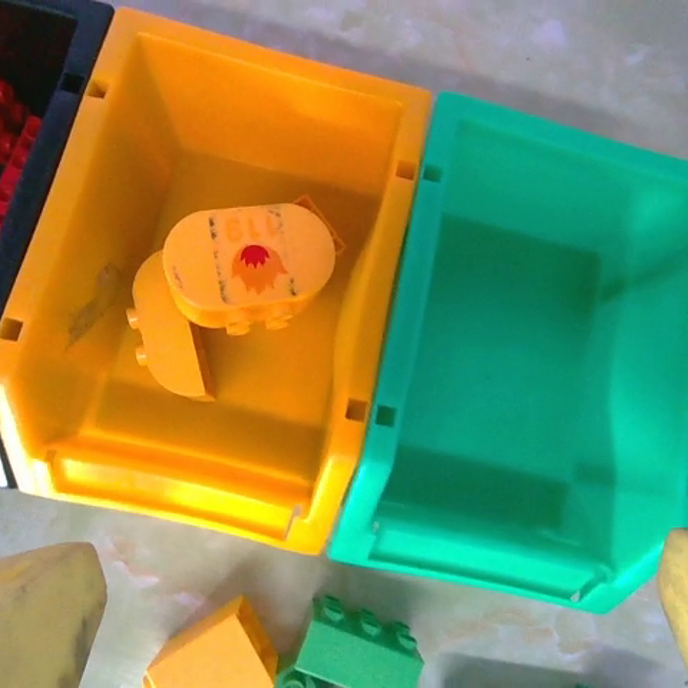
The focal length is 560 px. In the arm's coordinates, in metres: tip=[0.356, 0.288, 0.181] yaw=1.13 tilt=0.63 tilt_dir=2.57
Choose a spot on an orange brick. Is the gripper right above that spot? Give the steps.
Orange brick: at (224, 651)
Spot straight below the gripper: (352, 507)
Error right in the picture ≈ -0.049 m
Error up in the picture ≈ -0.055 m
Picture right, in the arm's axes = (cos(yaw), sin(yaw)) = (cos(1.13), sin(1.13)) = (0.427, 0.904)
Picture up, in the arm's axes = (-sin(yaw), cos(yaw)) = (-0.904, 0.427)
Move = error right × picture right + error up × picture up = -0.049 × (0.427, 0.904) + (-0.055) × (-0.904, 0.427) = (0.029, -0.068) m
Target = tip + move = (0.356, 0.288) + (0.029, -0.068) = (0.385, 0.220) m
Length of the move = √(0.029² + (-0.068)²) = 0.074 m
Lined up (within 0.02 m)? 0.074 ≥ 0.02, so no
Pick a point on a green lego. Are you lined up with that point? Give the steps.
Green lego: at (351, 651)
Spot straight below the gripper: (352, 507)
Error right in the picture ≈ 0.000 m
Error up in the picture ≈ -0.059 m
Picture right, in the arm's axes = (cos(yaw), sin(yaw)) = (cos(1.13), sin(1.13)) = (0.427, 0.904)
Picture up, in the arm's axes = (-sin(yaw), cos(yaw)) = (-0.904, 0.427)
Move = error right × picture right + error up × picture up = 0.000 × (0.427, 0.904) + (-0.059) × (-0.904, 0.427) = (0.053, -0.025) m
Target = tip + move = (0.356, 0.288) + (0.053, -0.025) = (0.409, 0.263) m
Length of the move = √(0.053² + (-0.025)²) = 0.059 m
Lined up (within 0.02 m)? 0.059 ≥ 0.02, so no
